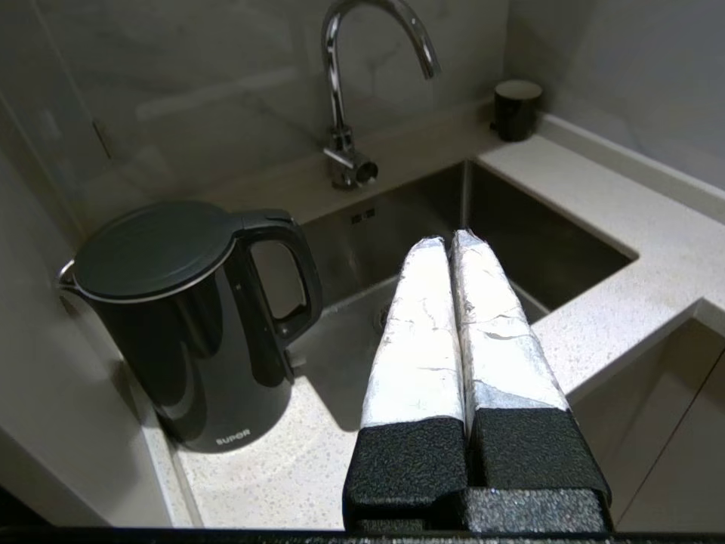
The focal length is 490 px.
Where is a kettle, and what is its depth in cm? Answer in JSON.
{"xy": [195, 324], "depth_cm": 40.8}
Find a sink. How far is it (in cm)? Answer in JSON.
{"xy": [525, 248], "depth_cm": 94.6}
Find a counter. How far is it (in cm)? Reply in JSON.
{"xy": [282, 468], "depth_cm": 49.9}
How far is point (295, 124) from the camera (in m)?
0.847
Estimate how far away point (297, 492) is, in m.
0.481
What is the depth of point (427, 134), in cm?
101.2
